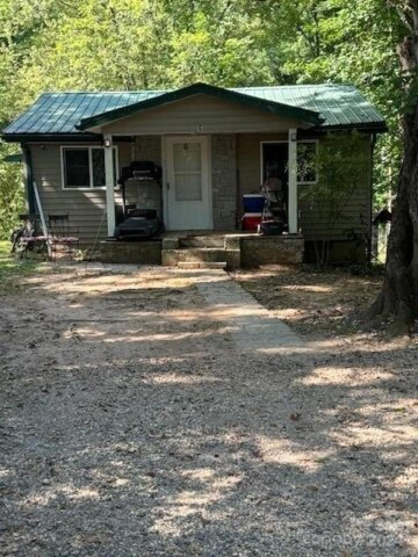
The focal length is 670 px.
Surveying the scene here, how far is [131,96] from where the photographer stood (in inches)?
689

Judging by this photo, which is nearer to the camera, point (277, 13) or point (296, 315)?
point (296, 315)

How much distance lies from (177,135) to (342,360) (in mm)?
10195

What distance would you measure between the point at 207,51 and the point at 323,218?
1354 cm

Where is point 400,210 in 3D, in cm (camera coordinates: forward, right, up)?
(736, 212, 75)

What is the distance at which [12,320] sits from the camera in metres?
8.20

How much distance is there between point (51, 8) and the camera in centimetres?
2772

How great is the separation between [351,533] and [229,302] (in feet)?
20.6

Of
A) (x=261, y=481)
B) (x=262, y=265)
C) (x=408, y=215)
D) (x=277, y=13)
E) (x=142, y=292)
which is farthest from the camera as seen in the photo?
(x=277, y=13)

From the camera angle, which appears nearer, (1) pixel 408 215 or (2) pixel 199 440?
(2) pixel 199 440

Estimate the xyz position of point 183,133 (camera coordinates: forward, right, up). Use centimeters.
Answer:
(1366, -53, 297)

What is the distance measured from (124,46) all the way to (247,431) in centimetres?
2331

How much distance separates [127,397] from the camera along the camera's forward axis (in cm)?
513

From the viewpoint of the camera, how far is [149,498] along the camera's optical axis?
3395mm

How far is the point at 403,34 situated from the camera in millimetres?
11422

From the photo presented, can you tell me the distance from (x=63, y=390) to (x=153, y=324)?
264 cm

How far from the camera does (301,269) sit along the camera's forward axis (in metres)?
13.2

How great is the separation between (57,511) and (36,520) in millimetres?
117

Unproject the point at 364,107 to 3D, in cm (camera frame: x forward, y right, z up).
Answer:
(1531, 358, 395)

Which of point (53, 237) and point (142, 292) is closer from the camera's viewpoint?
point (142, 292)

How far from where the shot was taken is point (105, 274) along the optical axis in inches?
482

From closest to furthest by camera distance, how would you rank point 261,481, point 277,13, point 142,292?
1. point 261,481
2. point 142,292
3. point 277,13

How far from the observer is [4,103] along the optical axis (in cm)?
2630
